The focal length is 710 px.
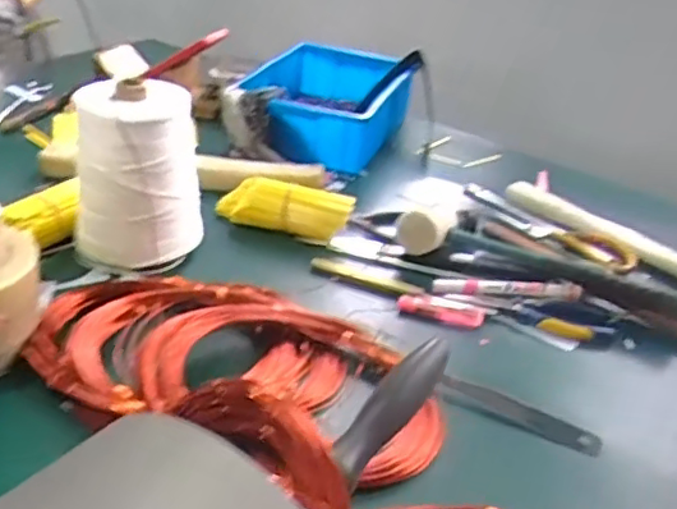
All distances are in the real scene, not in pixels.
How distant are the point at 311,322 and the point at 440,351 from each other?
0.807ft

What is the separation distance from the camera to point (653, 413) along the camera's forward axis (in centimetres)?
58.9

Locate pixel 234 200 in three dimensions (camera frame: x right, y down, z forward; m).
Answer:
(-0.116, -0.060, 0.794)

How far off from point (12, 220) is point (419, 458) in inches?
17.61

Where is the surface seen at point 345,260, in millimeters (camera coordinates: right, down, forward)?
(7, 6, 743)

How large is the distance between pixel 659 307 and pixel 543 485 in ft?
0.847

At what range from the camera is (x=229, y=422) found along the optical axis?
28.3cm

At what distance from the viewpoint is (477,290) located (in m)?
0.703

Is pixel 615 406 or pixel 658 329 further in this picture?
pixel 658 329

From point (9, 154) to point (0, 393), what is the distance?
0.551 m

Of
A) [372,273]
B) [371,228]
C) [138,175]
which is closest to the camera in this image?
[138,175]

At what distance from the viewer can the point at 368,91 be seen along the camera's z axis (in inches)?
45.46

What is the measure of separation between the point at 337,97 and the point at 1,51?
519 millimetres

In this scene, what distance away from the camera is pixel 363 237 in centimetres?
79.8

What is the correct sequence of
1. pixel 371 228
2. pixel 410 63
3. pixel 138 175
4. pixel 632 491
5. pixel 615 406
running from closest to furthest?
pixel 632 491 < pixel 615 406 < pixel 138 175 < pixel 371 228 < pixel 410 63

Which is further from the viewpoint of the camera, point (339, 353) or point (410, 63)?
point (410, 63)

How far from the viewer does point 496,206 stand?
0.885 metres

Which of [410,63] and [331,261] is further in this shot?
[410,63]

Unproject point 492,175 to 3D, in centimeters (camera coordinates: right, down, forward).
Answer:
(22.7, -11.6, 105.3)

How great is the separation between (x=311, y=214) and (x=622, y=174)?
1.082 metres

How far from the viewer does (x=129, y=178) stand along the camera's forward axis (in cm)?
64.7

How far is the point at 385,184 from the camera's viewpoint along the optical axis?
0.976 metres

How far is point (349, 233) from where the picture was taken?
31.41 inches
